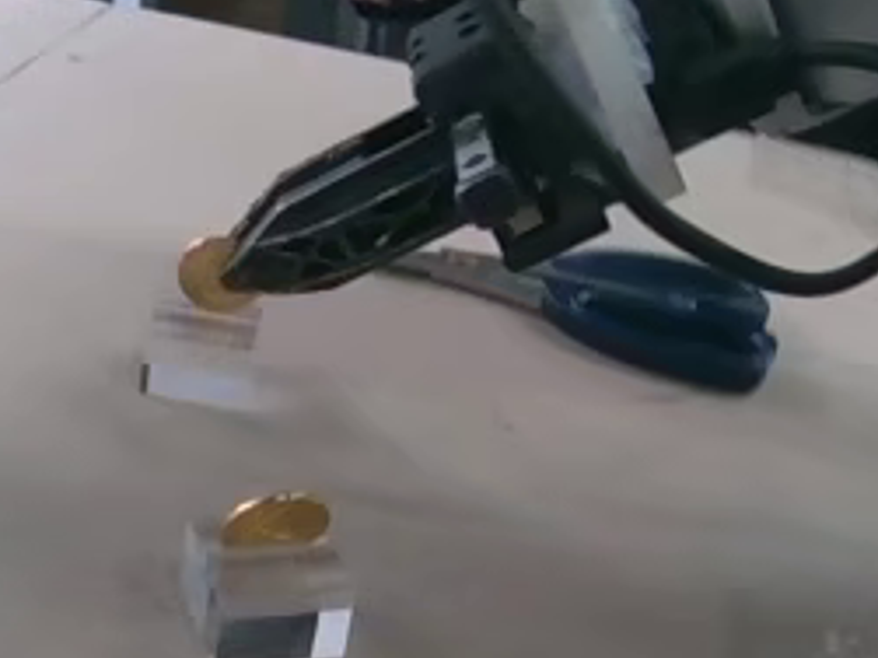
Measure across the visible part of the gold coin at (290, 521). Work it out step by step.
Physical span ≈ 2.1 cm
Opposite edges: (225, 521), (330, 521)
Span in the image = 330 − 225 = 105 px
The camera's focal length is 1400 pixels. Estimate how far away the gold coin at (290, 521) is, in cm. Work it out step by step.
Distance from the camera = focal length × physical span / span in the image = 1400 × 2.1 / 105 = 28.0 cm
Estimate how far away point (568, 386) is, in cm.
41.3
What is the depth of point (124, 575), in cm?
30.2
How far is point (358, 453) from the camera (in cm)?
36.0
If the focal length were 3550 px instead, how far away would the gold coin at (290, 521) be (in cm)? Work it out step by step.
Distance from the camera = focal length × physical span / span in the image = 3550 × 2.1 / 105 = 71.0 cm
